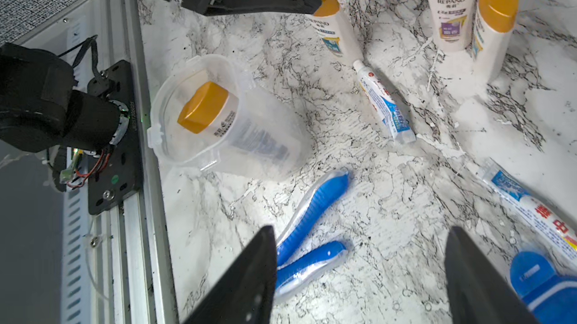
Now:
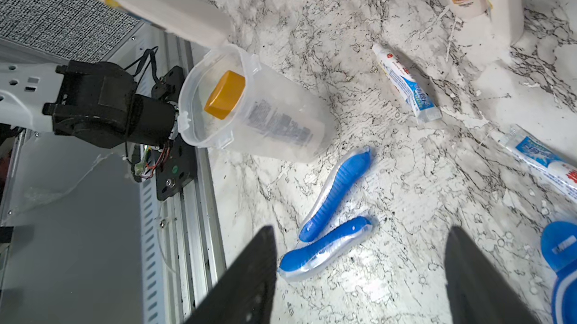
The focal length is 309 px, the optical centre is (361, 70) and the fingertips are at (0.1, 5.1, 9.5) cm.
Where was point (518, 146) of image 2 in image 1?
[493, 179]
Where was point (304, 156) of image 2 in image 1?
[275, 174]
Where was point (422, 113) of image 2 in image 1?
[399, 135]
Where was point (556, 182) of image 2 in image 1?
[526, 215]
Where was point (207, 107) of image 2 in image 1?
[181, 120]
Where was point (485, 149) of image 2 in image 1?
[461, 179]
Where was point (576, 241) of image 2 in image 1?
[540, 270]
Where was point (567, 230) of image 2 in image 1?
[532, 259]
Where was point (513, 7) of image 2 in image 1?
[500, 52]
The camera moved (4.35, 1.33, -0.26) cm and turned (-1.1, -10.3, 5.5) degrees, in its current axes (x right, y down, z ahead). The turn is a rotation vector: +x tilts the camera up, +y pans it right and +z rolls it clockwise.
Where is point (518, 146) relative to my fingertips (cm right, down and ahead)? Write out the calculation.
Same point in image 1: (493, 179)
Lens distortion: small
With the camera's turn undone = (493, 179) rotated by (1.1, 10.3, -5.5) degrees = (575, 166)
Parallax in x = 575 - 518 = 57 px
Pixels from centre = 575 - 361 = 214 px
Depth = (focal length · move right - pixels from centre · move ahead) / parallax = (309 · 4.35 - 214 · (-0.26)) / 57 = (1344.15 - (-55.64)) / 57 = 1399.79 / 57 = 24.6 cm
Right of the camera ≈ 12.5 cm
Down from the camera ≈ 5.6 cm
From the fingertips = (right, down, depth) - fingertips = (12.5, 5.6, 24.6) - (0.1, 5.1, 9.5) = (12.4, 0.5, 15.1) cm
If I closed now, would that point be between the fingertips? no
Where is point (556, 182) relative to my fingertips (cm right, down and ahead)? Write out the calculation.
Same point in image 1: (526, 215)
Lens distortion: small
With the camera's turn undone = (526, 215) rotated by (1.1, 10.3, -5.5) degrees = (619, 205)
Parallax in x = 619 - 556 = 63 px
Pixels from centre = 619 - 361 = 258 px
Depth = (focal length · move right - pixels from centre · move ahead) / parallax = (309 · 4.35 - 258 · (-0.26)) / 63 = (1344.15 - (-67.08)) / 63 = 1411.23 / 63 = 22.4 cm
Right of the camera ≈ 14.2 cm
Down from the camera ≈ 7.6 cm
From the fingertips = (right, down, depth) - fingertips = (14.2, 7.6, 22.4) - (0.1, 5.1, 9.5) = (14.1, 2.5, 12.9) cm
If I closed now, would that point be between the fingertips? no
